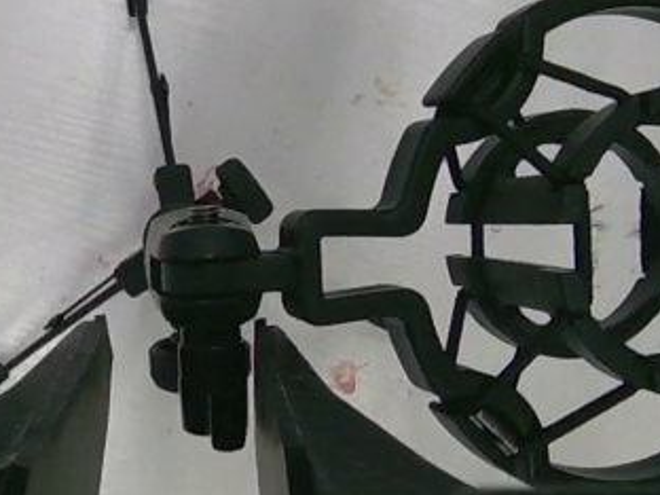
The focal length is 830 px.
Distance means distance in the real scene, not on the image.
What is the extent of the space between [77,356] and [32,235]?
204 mm

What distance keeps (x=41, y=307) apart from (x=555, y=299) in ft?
0.735

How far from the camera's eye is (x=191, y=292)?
0.126 m

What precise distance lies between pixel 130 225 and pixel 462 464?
0.552ft

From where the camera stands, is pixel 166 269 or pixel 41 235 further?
pixel 41 235

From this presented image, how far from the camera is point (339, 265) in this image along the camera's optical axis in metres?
0.337

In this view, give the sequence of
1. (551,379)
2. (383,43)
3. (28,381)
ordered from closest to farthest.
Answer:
(28,381) < (383,43) < (551,379)

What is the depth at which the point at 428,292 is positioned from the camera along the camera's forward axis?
34.5 centimetres

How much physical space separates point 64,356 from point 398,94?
0.240 meters

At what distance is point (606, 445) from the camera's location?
1.199 ft

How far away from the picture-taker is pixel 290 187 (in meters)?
0.331

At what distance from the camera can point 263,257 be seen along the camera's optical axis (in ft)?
0.427

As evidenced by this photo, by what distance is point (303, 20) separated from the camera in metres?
0.328

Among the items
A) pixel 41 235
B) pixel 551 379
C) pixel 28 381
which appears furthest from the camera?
pixel 551 379

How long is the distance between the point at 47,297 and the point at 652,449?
0.260 meters

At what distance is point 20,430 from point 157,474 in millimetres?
246

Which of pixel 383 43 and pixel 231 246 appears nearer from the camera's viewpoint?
pixel 231 246

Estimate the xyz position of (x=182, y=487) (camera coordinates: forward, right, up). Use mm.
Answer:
(327, -59, -96)

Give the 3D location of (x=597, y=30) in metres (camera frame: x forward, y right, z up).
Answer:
(0.355, 0.108, 0.089)

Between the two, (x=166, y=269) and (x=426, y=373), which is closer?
(x=166, y=269)

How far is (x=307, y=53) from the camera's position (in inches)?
12.96

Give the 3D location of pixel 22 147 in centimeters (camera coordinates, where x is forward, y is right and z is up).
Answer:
(30.7, -11.8, 3.9)

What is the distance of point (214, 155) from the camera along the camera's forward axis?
32.3 centimetres
